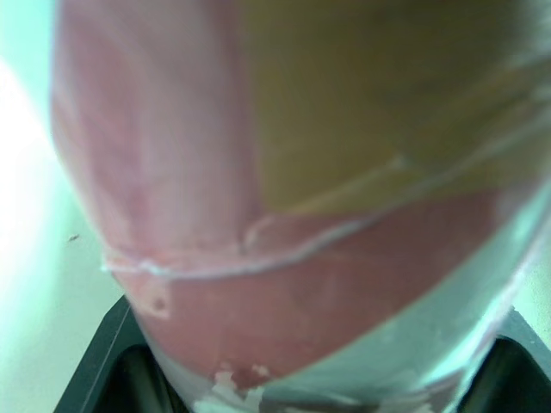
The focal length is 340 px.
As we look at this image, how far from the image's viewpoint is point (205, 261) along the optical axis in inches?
3.78

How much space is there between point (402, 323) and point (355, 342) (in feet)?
0.034

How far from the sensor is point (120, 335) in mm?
65

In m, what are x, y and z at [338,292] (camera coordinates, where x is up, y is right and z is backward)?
(-0.018, 0.013, -0.069)

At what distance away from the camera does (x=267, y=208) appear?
10.3 centimetres

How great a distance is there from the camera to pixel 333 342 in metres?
0.055

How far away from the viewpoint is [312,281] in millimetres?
73

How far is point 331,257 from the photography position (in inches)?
3.24

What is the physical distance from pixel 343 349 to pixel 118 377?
0.136ft

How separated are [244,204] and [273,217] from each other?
0.45 inches

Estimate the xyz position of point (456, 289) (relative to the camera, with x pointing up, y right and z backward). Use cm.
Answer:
(-1.9, 4.2, -7.8)

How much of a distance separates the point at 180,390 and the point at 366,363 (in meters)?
0.041

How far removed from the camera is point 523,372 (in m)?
0.061

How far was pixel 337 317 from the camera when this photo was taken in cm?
6.1

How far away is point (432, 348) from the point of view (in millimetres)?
63

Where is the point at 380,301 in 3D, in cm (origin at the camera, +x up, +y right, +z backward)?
(-1.8, 2.0, -6.5)
